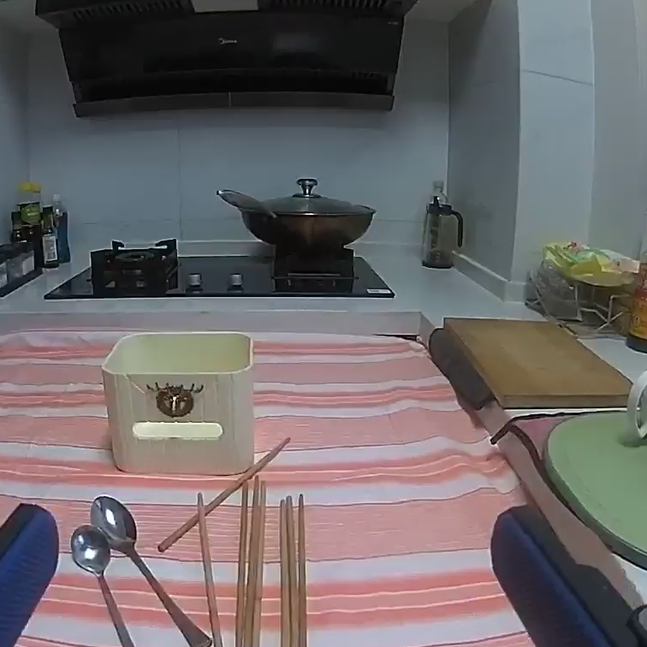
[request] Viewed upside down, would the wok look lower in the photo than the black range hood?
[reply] No.
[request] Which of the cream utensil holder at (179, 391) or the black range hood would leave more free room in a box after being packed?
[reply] The cream utensil holder.
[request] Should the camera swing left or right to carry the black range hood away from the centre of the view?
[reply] Right.
